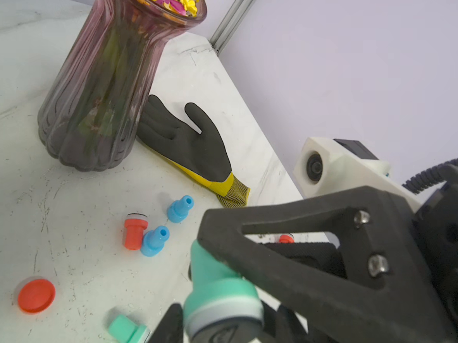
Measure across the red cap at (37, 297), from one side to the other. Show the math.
True span ~ 2.6 cm
Edge pixels: (28, 283), (45, 309)
Span in the image = sqrt((45 - 28)**2 + (309 - 283)**2) = 31 px
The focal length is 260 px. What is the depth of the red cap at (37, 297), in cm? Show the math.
Depth = focal length * true span / span in the image = 260 * 2.6 / 31 = 21.8 cm
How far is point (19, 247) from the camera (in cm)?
24.3
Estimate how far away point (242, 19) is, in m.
0.71
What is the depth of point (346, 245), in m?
0.11
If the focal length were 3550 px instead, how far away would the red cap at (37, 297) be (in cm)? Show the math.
Depth = focal length * true span / span in the image = 3550 * 2.6 / 31 = 297.7 cm
